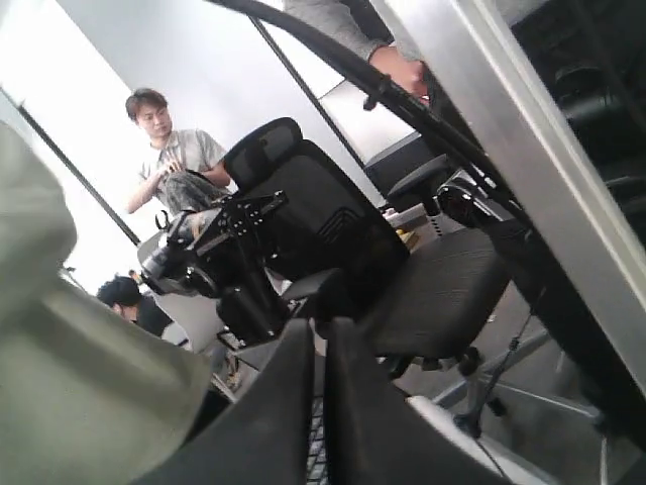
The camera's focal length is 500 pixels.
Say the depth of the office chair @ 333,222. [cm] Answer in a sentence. Relative to the camera, the office chair @ 333,222 sits at a depth of 111.7 centimetres.
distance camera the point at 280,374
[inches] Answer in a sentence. Looking through the camera, the point at 280,374 is about 3.5 inches away.
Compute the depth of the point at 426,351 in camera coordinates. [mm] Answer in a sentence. Measured from the camera, the point at 426,351 is 744 millimetres away.
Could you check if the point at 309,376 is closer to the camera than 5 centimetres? No
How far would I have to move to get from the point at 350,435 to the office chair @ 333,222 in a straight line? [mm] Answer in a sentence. The point at 350,435 and the office chair @ 333,222 sit about 1047 millimetres from each other.
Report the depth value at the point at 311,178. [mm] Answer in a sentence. The point at 311,178 is at a depth of 1140 millimetres.
